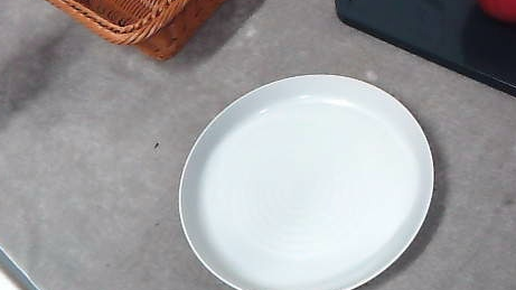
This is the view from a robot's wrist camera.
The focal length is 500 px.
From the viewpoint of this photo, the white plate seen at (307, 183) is 38.1 cm away.
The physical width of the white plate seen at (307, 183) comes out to 18.5 cm.
